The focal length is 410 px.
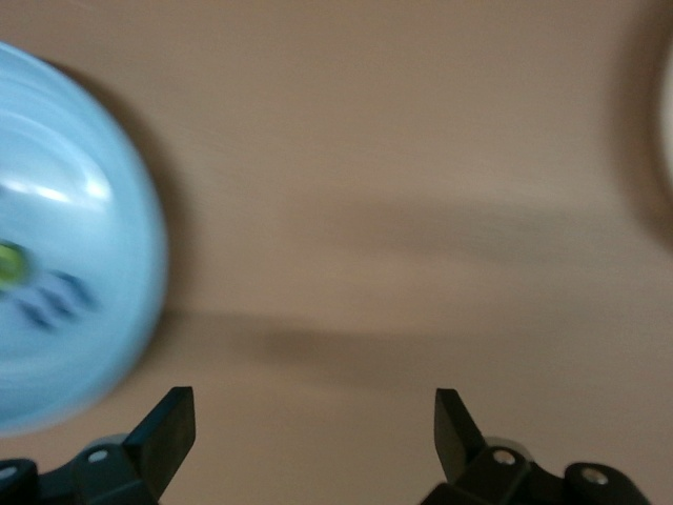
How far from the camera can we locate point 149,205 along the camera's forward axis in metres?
0.203

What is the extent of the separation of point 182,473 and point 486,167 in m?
0.251

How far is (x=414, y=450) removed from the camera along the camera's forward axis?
0.247m

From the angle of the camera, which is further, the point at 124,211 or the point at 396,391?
the point at 396,391

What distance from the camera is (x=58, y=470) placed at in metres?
0.106

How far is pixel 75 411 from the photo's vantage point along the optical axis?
0.233 m

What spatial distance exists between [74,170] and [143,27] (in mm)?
82

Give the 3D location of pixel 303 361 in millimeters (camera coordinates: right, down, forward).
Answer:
(-21, 60, 236)

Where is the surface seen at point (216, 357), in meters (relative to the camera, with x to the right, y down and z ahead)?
(-0.071, 0.057, 0.233)

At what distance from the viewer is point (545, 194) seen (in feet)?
0.751

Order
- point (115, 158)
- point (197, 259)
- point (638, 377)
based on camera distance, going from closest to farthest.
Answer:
point (115, 158) → point (197, 259) → point (638, 377)

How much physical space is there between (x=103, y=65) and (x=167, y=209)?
0.080m

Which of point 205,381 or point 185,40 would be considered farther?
point 205,381

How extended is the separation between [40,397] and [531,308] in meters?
0.278

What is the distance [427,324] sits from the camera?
23.7cm

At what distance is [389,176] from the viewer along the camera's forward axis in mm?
224

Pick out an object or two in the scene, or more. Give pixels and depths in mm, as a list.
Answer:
- green letter (8, 264): 210 mm

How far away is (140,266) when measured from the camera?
21.2 centimetres
